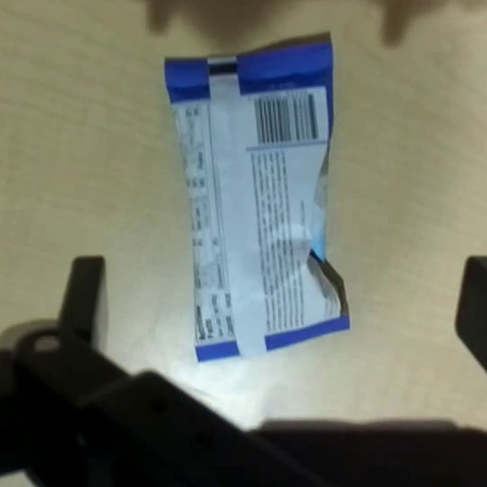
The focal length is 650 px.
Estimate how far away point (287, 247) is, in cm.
28.2
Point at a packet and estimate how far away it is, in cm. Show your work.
Pixel: (252, 99)
Edges: (247, 54), (280, 347)
Size in pixels = √((280 - 247)² + (347 - 54)²) = 295 px
Actual size ≈ 13.4 cm
Depth = focal length · actual size / size in pixels = 650 · 13.4 / 295 = 29.5 cm
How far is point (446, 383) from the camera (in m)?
0.30
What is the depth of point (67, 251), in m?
0.31
